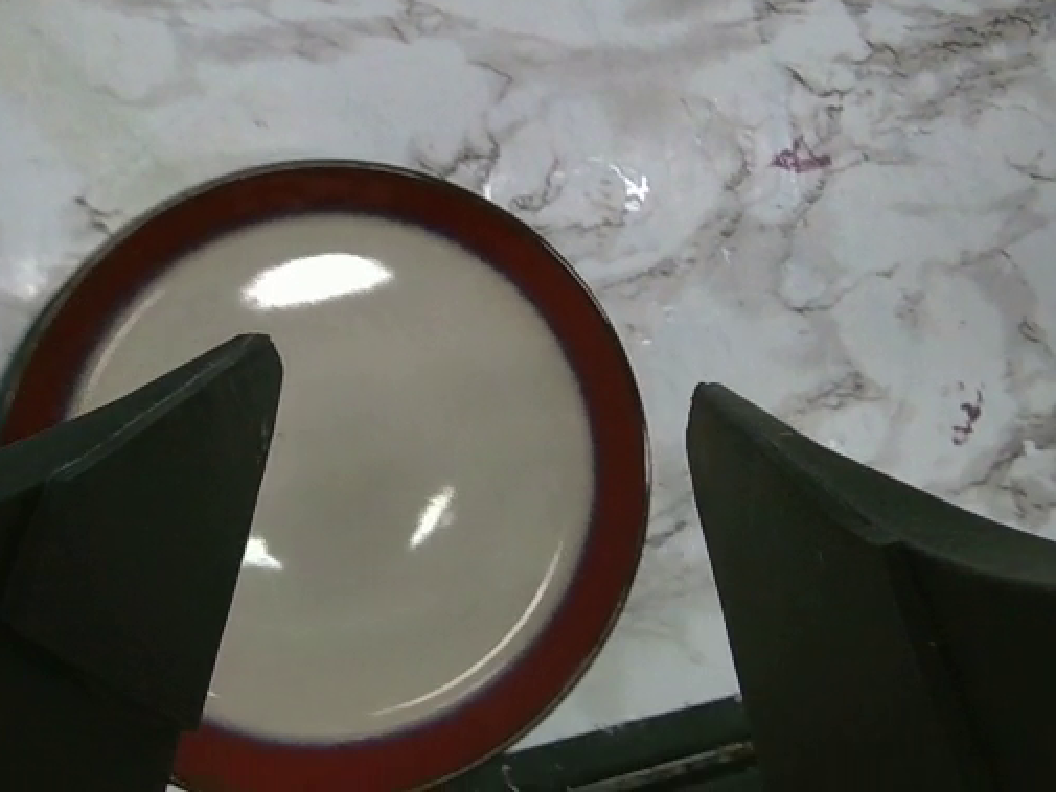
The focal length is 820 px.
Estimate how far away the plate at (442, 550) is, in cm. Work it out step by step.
Physical span: about 20.0 cm
Edge pixels: (189, 193), (504, 745)
Span in the image = sqrt((504 - 189)^2 + (745 - 193)^2) = 636 px
Depth = focal length * physical span / span in the image = 820 * 20.0 / 636 = 25.8 cm
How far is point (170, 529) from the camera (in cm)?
11.0
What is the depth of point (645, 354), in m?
0.318
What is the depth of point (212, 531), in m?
0.123
